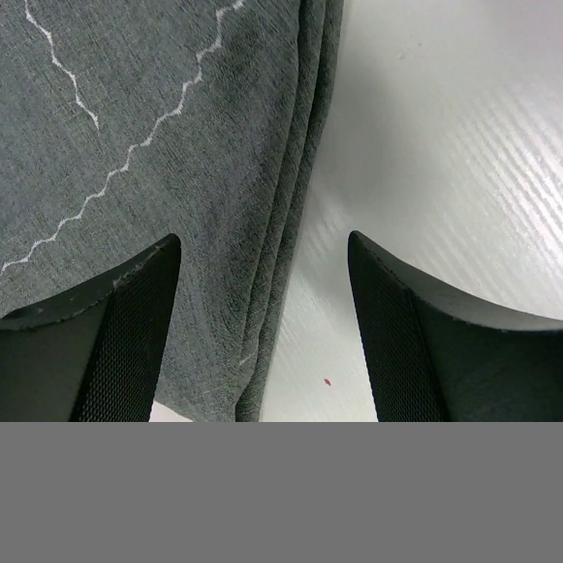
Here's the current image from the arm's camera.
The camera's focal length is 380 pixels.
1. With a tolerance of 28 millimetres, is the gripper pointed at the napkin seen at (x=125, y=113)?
no
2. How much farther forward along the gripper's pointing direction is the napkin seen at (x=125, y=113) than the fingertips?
roughly 62 millimetres
